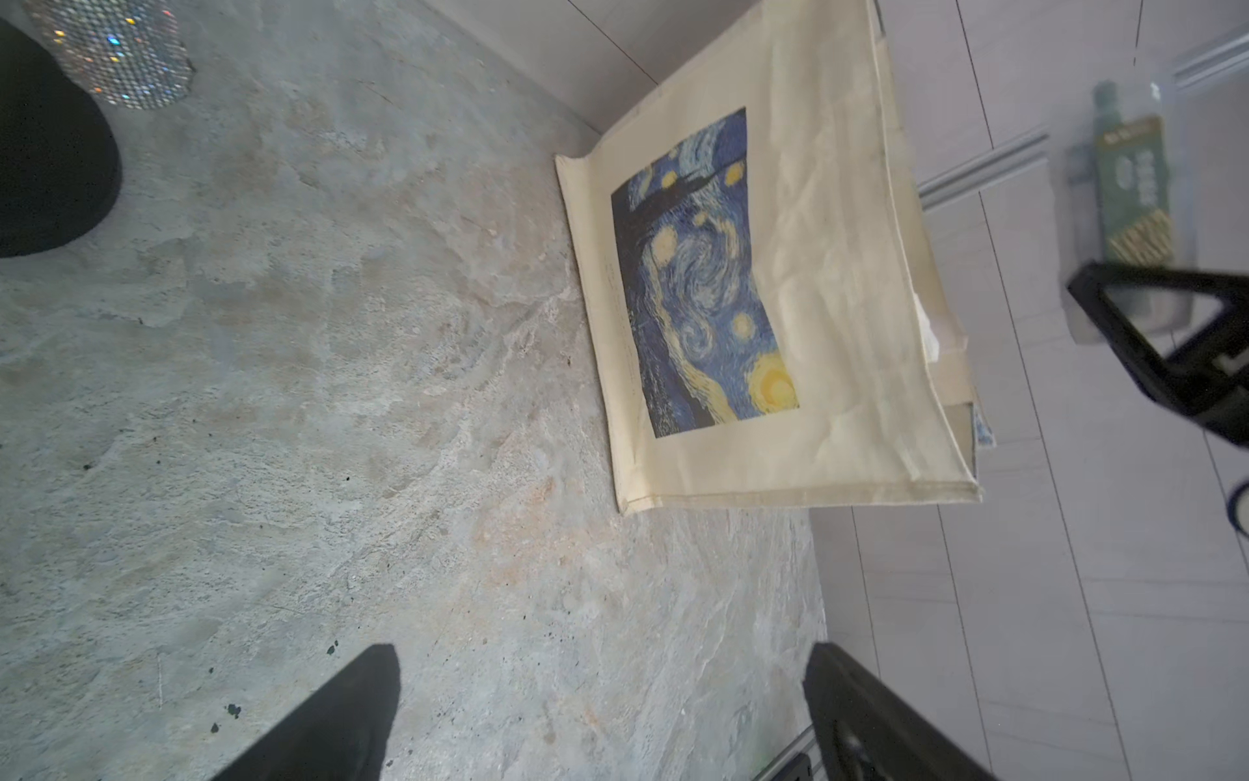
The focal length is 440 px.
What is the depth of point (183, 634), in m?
0.211
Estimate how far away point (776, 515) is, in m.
0.646
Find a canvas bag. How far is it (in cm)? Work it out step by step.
Location: (769, 394)
Edges: (720, 37), (805, 505)
Size in pixels = sqrt((805 - 720)^2 + (505 - 37)^2) = 476 px
Physical size: about 33.5 cm
Depth = focal length * physical size / size in pixels = 440 * 33.5 / 476 = 31.0 cm
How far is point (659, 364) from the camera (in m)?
0.381
